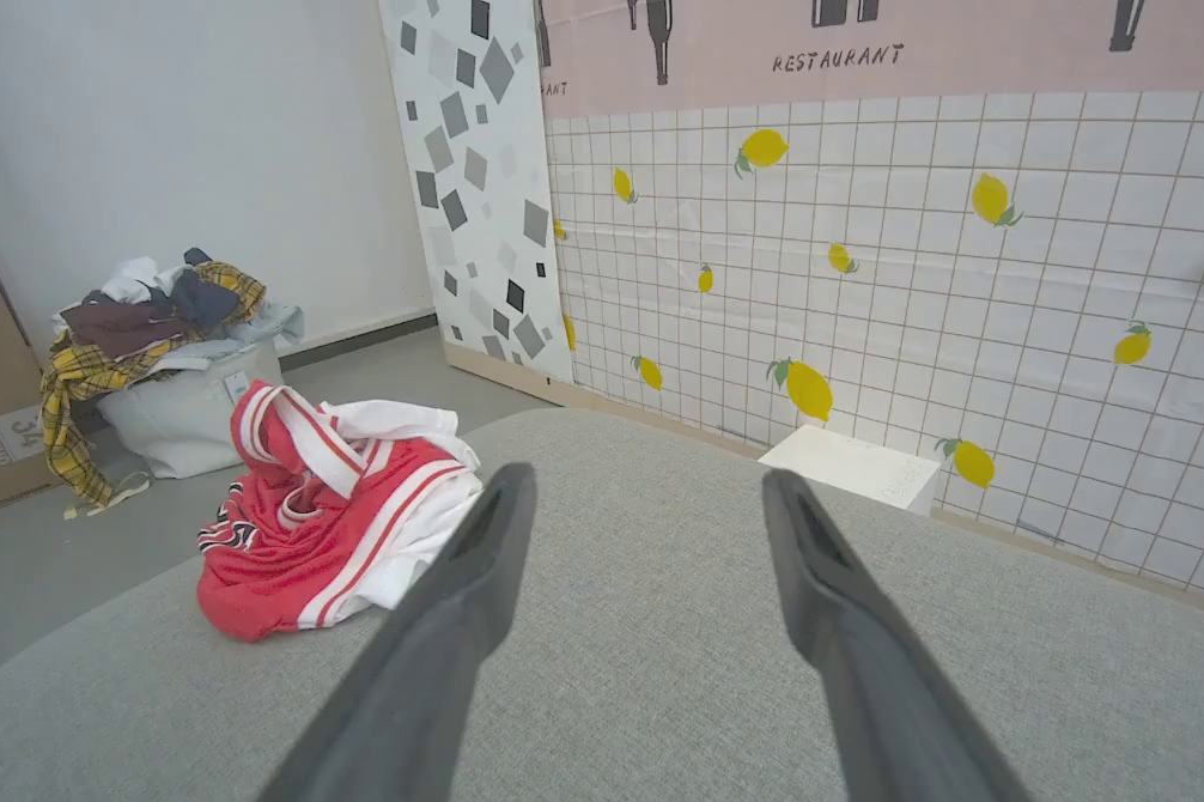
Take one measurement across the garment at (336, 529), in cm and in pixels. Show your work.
Real size ≈ 14.5 cm
Edges: (322, 626), (356, 404)
Size in pixels = √((356 − 322)² + (626 − 404)²) = 225 px
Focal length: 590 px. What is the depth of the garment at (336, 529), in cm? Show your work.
Depth = focal length × real size ÷ size in pixels = 590 × 14.5 ÷ 225 = 38.0 cm
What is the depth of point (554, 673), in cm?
28.6
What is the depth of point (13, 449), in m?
1.200
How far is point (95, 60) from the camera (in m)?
1.305
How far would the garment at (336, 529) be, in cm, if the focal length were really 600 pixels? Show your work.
Depth = focal length × real size ÷ size in pixels = 600 × 14.5 ÷ 225 = 38.7 cm
